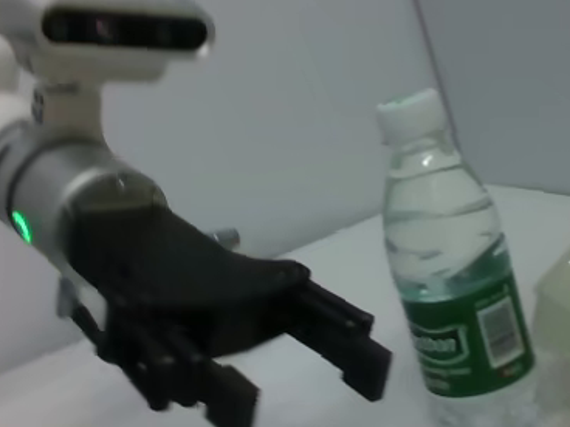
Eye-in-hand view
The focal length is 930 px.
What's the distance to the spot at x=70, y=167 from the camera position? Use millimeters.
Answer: 411 mm.
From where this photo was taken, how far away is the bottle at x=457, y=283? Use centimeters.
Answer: 44.4 cm.
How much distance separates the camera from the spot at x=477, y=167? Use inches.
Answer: 37.1 in.
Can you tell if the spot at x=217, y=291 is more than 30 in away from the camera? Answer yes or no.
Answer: No.
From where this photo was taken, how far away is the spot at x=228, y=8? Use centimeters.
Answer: 88.3 cm.
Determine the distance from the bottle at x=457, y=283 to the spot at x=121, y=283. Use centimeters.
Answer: 16.7 cm.
